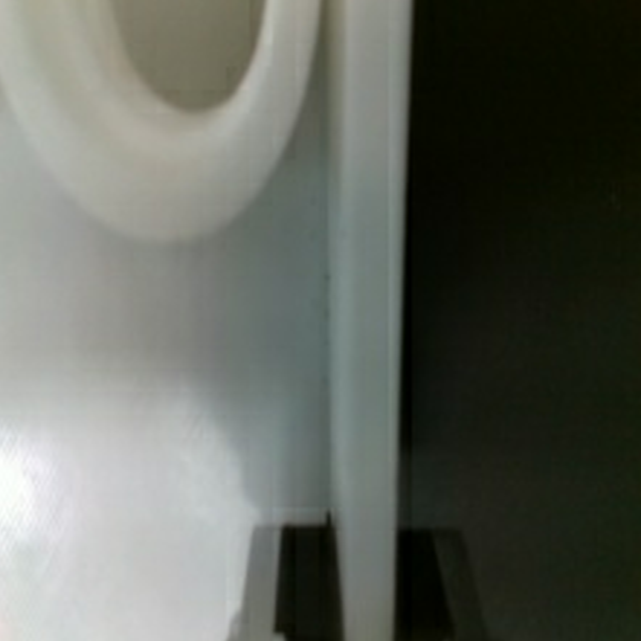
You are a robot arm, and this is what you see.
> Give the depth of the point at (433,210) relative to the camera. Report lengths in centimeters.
11.5 centimeters
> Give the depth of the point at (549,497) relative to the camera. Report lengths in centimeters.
13.3 centimeters
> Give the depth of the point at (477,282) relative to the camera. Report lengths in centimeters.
12.0 centimeters
